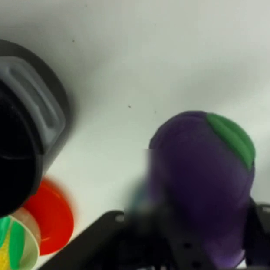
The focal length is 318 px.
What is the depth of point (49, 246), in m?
0.318
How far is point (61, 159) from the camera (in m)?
0.292
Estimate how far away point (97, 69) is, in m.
0.252
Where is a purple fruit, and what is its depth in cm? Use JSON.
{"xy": [201, 152], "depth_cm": 14.1}
